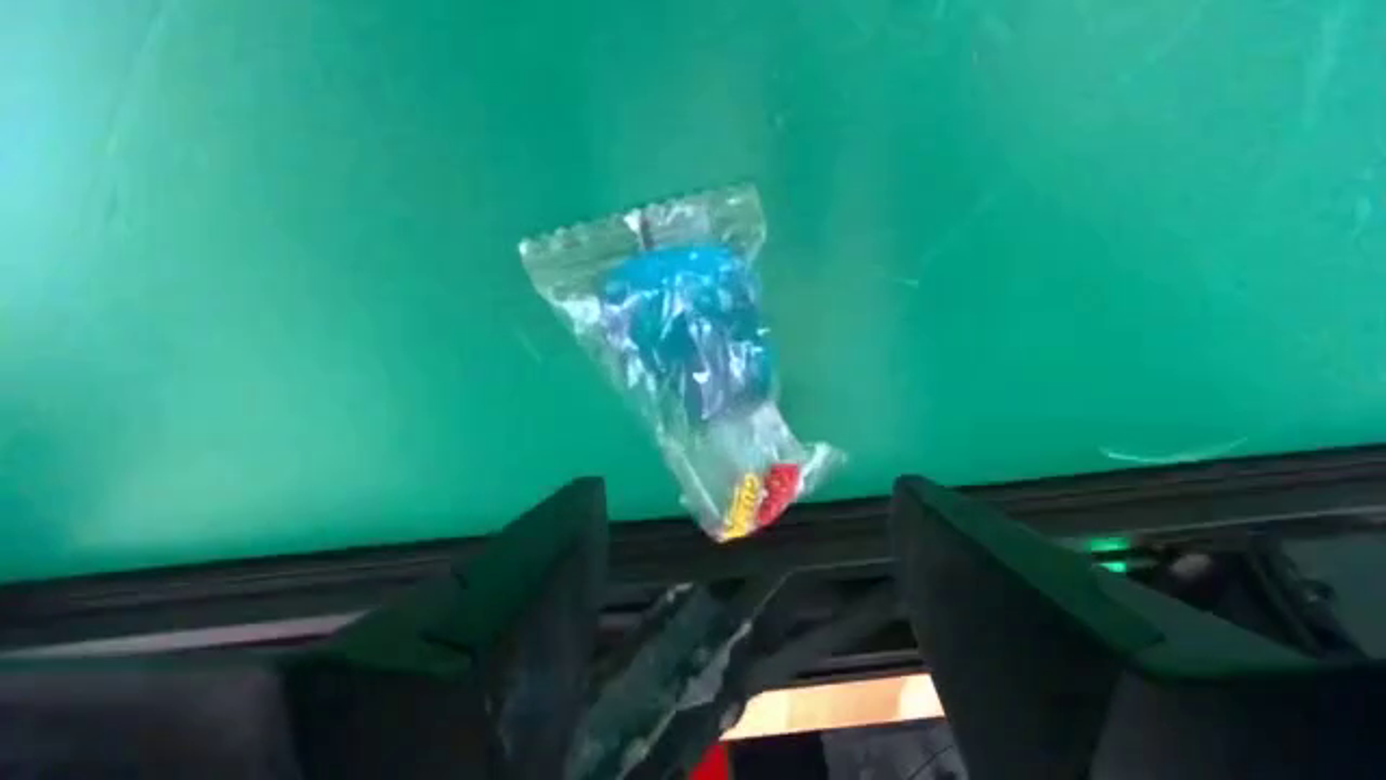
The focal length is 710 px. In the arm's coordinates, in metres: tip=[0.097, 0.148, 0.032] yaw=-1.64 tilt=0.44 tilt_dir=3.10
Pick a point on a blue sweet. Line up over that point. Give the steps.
Blue sweet: pixel (683, 349)
Where the gripper would land: (748, 364)
Offset right in the picture: about -0.011 m
Offset up in the picture: about 0.004 m
Picture right, in the arm's axes = (cos(yaw), sin(yaw)) = (cos(-1.64), sin(-1.64)) = (-0.069, -0.998)
Picture up, in the arm's axes = (-sin(yaw), cos(yaw)) = (0.998, -0.069)
Move = offset right * picture right + offset up * picture up = -0.011 * (-0.069, -0.998) + 0.004 * (0.998, -0.069) = (0.005, 0.011) m
Target = tip + move = (0.097, 0.148) + (0.005, 0.011) = (0.102, 0.159) m
Length of the move = sqrt(0.005^2 + 0.011^2) = 0.012 m
Lined up to begin with (within 0.02 m)? 0.012 < 0.02, so yes
